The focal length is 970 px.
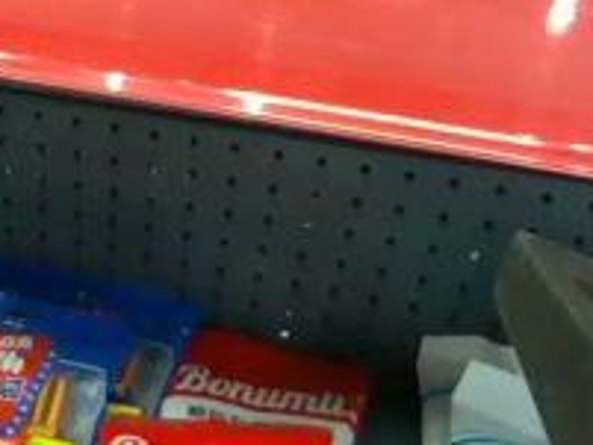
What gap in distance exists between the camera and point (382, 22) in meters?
0.19

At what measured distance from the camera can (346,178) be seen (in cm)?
61.9

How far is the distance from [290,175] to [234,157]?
0.04m

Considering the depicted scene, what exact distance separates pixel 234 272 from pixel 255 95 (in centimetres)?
47.1

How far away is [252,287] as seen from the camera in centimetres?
66.2

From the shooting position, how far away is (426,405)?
0.66 meters

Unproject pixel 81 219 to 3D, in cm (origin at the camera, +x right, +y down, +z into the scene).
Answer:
(-14.4, -0.2, 64.9)

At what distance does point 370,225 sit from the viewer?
633 millimetres

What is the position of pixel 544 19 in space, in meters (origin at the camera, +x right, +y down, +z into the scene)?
(0.041, -0.034, 0.187)

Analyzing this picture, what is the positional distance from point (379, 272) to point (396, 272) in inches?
0.42

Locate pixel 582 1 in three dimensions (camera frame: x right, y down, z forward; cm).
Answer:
(4.6, -3.7, 18.6)

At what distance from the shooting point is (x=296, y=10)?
18.8 cm

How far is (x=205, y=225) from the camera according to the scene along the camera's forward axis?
643 millimetres

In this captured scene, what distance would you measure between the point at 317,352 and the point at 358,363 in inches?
1.10

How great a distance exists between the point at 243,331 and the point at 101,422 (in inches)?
5.63

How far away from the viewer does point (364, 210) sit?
0.63 m

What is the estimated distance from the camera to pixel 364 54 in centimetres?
18.9
